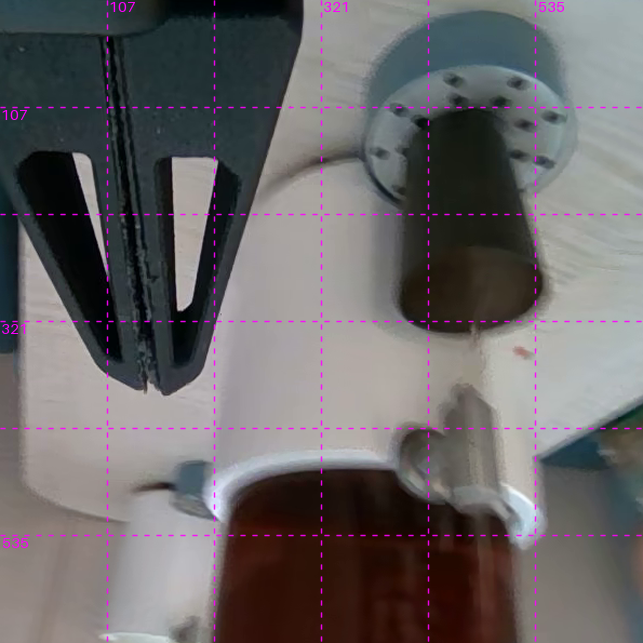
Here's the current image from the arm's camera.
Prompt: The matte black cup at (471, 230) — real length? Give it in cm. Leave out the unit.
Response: 12.4

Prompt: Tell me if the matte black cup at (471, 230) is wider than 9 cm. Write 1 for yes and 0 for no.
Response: 0

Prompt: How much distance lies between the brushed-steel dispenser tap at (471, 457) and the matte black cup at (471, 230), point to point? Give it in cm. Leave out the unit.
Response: 11.0

